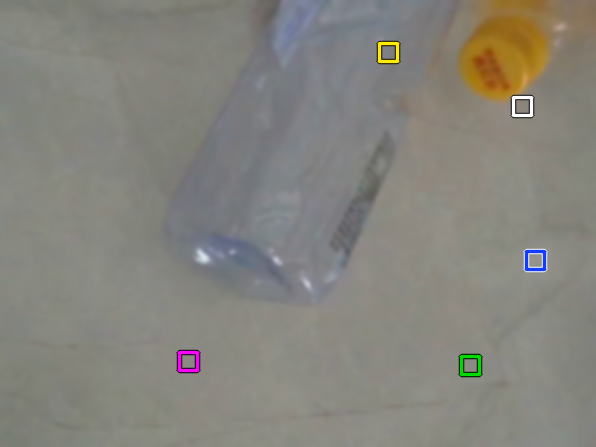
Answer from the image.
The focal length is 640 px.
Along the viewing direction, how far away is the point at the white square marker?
around 31.2 centimetres
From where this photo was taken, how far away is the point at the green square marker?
around 27.3 centimetres
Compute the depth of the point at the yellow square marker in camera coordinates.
around 20.1 centimetres
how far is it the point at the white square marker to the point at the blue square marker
around 7.4 centimetres
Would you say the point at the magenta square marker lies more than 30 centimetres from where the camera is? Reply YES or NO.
NO
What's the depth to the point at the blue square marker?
around 30.4 centimetres
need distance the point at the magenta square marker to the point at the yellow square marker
around 11.8 centimetres
